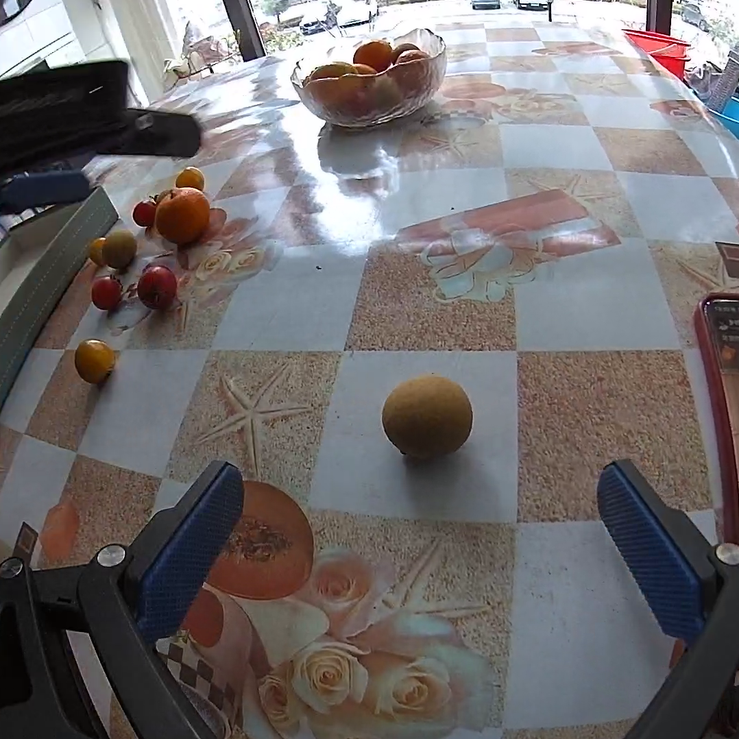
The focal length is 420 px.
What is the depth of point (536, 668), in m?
0.088
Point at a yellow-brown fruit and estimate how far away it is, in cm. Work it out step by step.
Pixel: (427, 413)
Edges: (384, 428), (470, 405)
Size in the image = √((470 − 384)² + (428 − 405)²) = 89 px
True size ≈ 2.6 cm
Depth = focal length × true size ÷ size in the image = 420 × 2.6 ÷ 89 = 12.3 cm
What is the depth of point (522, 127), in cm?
25.6
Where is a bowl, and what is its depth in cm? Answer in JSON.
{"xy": [351, 101], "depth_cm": 25.7}
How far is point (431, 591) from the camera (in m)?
0.107
